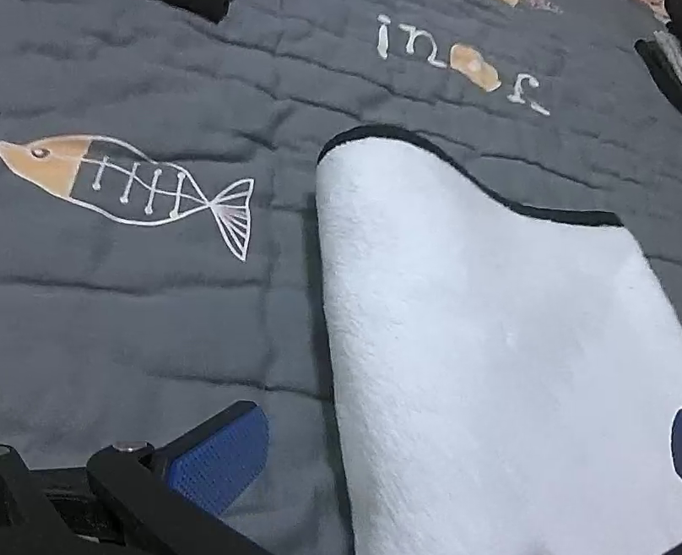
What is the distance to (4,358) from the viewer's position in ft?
0.711

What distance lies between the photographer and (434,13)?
23.81 inches

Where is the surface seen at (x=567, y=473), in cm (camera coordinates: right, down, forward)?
(8.5, 7.7, 22.6)

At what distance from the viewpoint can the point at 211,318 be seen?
0.274 m

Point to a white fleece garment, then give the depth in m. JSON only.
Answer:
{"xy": [495, 356], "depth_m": 0.242}

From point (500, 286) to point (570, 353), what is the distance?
46 millimetres

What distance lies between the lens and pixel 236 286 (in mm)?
293

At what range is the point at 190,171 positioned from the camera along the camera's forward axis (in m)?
0.322

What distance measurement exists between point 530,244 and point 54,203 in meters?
0.237

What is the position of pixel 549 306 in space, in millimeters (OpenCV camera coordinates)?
(99, 14, 290)

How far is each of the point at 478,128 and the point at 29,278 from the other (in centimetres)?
37.1

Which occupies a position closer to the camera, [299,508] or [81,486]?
[81,486]

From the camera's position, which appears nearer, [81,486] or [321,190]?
[81,486]

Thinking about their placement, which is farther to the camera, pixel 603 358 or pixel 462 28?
pixel 462 28

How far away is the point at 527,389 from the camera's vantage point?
0.241 m

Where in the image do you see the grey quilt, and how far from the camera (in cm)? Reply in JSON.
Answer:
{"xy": [31, 323], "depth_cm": 23.1}

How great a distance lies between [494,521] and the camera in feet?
0.642

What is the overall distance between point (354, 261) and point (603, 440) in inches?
5.17

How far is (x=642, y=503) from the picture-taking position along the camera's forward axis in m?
0.235
